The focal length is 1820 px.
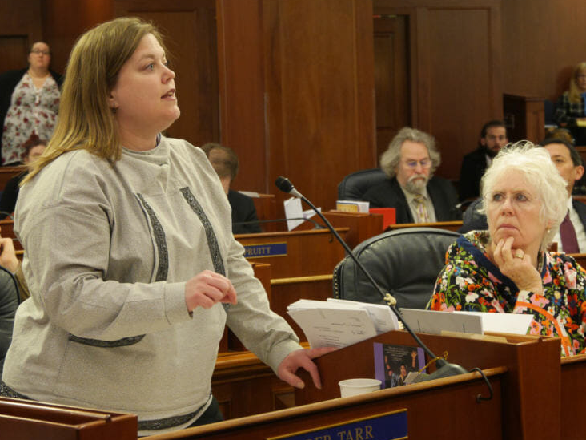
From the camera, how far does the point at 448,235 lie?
6.12m

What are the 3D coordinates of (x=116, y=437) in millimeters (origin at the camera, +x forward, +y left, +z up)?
(2439, 237, -292)

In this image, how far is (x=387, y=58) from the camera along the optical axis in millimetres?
19374

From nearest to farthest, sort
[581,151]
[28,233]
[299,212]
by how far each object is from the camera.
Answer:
[28,233] < [299,212] < [581,151]

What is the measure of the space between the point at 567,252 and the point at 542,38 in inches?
518

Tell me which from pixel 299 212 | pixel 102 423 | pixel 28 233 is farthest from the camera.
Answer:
pixel 299 212

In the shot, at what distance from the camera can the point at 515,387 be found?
11.0 ft

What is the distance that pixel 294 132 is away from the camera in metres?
13.7

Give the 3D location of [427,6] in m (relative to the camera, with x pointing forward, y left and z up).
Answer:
(18.87, -1.40, 2.21)

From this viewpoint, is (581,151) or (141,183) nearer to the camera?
(141,183)

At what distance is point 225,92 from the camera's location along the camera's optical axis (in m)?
13.7

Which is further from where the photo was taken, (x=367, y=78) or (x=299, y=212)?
(x=367, y=78)

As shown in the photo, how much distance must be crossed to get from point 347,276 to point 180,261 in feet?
7.58

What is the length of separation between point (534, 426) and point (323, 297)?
4.42m

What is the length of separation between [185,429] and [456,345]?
101 centimetres

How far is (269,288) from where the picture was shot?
22.4ft

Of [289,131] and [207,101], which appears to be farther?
[207,101]

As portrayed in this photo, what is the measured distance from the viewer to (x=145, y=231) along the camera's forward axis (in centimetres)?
334

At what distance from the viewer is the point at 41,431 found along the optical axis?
245 centimetres

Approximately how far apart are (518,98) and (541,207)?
14.0m

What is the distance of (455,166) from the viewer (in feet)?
62.3

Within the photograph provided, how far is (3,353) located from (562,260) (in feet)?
5.70

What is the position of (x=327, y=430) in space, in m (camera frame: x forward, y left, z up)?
(2.89, -0.06, -0.33)
